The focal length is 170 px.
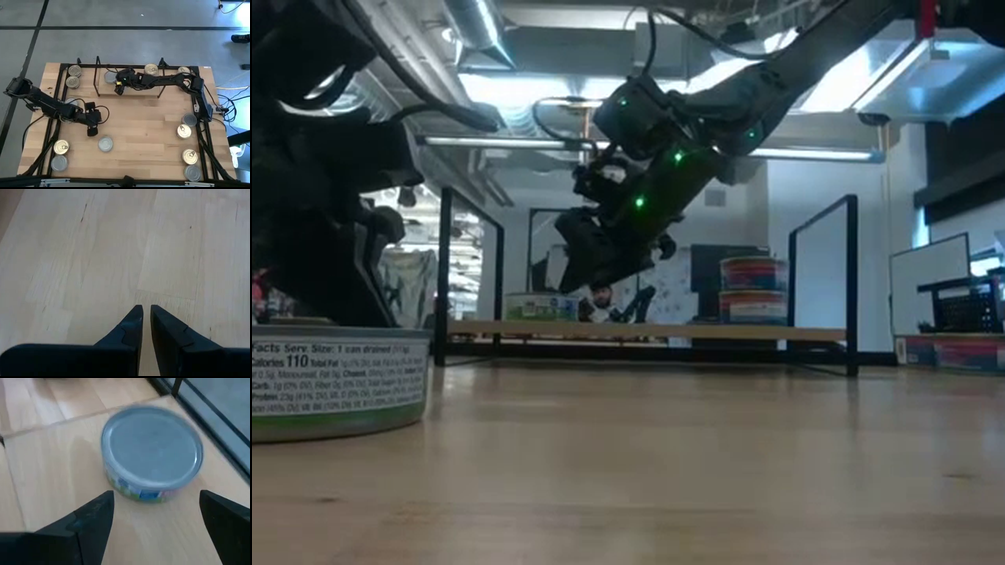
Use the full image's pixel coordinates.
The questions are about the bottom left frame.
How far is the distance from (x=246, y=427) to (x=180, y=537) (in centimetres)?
168.5

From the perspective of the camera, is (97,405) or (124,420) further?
(97,405)

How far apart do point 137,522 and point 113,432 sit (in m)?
0.07

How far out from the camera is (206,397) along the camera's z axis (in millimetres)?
1548

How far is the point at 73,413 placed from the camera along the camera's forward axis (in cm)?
24.8

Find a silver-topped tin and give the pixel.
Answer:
[152,451]

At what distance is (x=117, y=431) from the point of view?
0.443 ft

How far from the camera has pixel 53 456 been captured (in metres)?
0.16

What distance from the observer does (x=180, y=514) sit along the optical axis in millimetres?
141

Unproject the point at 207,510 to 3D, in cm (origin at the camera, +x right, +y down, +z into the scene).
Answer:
(4.8, 2.2, 9.3)

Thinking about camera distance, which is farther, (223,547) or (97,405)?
(97,405)

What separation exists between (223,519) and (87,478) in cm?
11.0

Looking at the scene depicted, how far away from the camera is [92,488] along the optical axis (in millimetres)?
147

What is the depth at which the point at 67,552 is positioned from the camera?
5.5cm

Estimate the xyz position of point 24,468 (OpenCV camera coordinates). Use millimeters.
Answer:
(-86, -3, 152)

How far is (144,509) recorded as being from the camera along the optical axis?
5.54 inches
